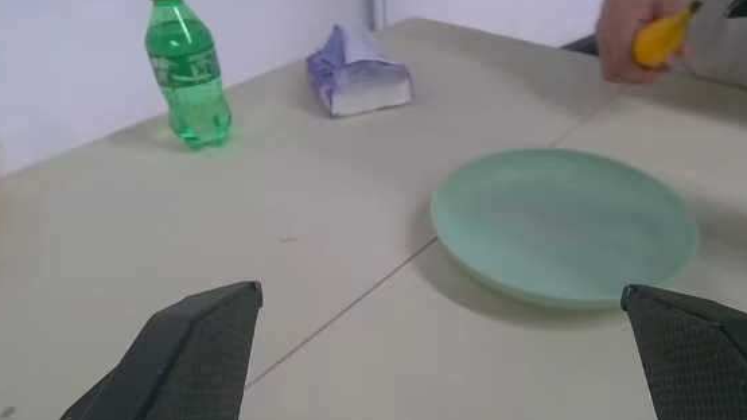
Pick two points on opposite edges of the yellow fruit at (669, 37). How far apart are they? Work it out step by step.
True size ≈ 3.2 cm
Edge pixels: (661, 19), (677, 52)
Size in the image = √((677 − 661)² + (52 − 19)²) = 37 px
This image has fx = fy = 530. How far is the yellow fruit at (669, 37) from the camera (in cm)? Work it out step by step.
Depth = focal length × true size ÷ size in the image = 530 × 3.2 ÷ 37 = 45.8 cm
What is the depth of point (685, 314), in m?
0.084
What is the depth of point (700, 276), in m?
0.365
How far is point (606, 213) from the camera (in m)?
0.426
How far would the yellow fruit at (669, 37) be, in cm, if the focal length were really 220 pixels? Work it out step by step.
Depth = focal length × true size ÷ size in the image = 220 × 3.2 ÷ 37 = 19.0 cm
